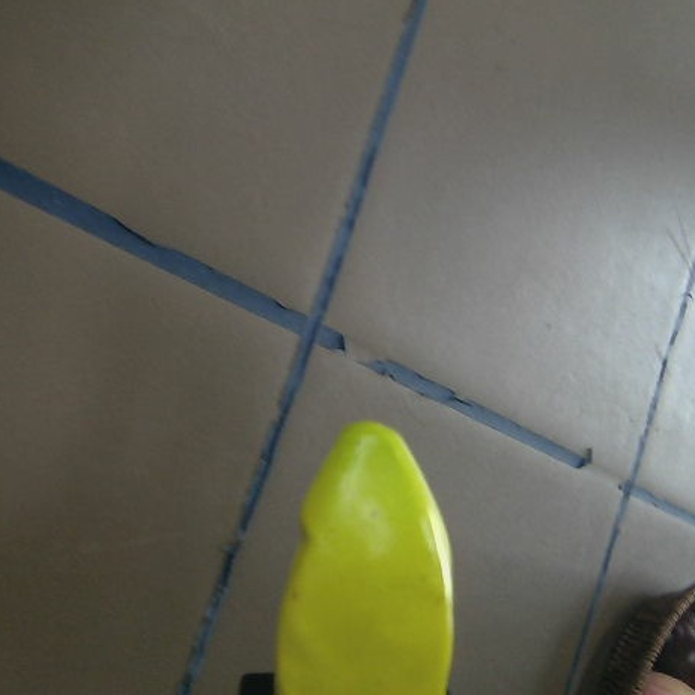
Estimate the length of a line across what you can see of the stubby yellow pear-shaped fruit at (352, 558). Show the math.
Real span ~ 2.7 cm
Edges: (297, 558), (450, 558)
Span in pixels = 450 - 297 = 153 px
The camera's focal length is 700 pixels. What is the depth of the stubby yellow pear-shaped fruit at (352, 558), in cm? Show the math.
Distance = focal length * real span / span in pixels = 700 * 2.7 / 153 = 12.4 cm
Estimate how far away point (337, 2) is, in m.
0.326
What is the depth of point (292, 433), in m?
0.347
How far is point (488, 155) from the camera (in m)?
0.412
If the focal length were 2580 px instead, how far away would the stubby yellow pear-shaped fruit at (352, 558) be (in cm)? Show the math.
Distance = focal length * real span / span in pixels = 2580 * 2.7 / 153 = 45.5 cm
